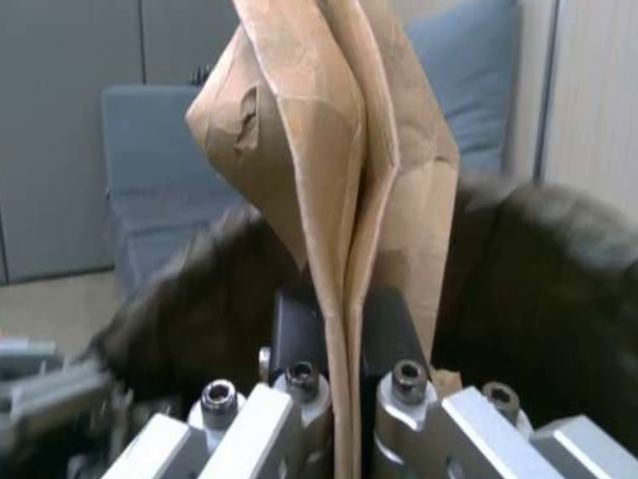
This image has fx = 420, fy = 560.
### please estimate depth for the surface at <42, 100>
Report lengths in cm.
139.4 centimeters.

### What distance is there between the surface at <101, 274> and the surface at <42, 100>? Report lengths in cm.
49.2 centimeters.

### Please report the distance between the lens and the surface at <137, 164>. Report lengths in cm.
146.5 centimeters.

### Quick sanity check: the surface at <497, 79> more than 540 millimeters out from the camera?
Yes.

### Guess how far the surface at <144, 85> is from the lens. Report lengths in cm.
153.8 centimeters.

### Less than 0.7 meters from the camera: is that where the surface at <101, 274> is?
No.

